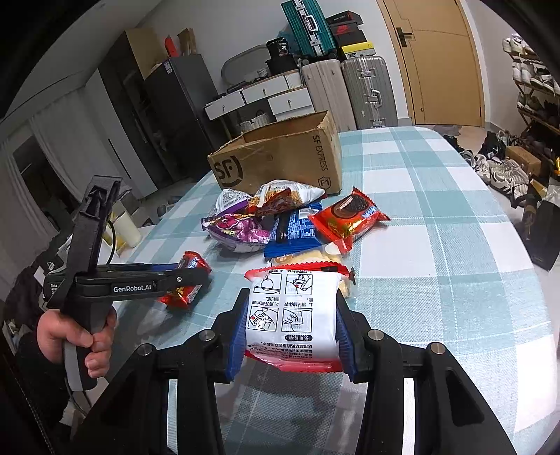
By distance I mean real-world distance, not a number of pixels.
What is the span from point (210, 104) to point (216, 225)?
1925 millimetres

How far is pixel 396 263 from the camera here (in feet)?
0.602

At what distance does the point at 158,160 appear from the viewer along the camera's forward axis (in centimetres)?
222.5

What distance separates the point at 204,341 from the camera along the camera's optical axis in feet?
0.237

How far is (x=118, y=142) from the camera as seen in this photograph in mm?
2045

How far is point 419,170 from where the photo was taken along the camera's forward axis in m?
0.281

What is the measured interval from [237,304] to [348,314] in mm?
53

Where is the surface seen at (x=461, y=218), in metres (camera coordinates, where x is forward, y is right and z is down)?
(0.187, 0.197, -0.027)

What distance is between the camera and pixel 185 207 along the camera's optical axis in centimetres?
48.3

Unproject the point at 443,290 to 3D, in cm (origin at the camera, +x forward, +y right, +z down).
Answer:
(14.5, 13.1, 4.1)

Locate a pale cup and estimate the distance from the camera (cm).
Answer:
[126, 228], 64.6 cm

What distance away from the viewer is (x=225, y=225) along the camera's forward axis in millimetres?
252

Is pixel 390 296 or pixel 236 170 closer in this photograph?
pixel 390 296

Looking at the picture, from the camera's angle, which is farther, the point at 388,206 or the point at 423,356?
the point at 388,206

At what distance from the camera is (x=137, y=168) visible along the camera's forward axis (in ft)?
7.644

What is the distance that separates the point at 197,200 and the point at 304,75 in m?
1.467

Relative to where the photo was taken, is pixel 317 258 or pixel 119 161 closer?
pixel 317 258

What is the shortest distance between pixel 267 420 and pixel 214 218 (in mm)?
238
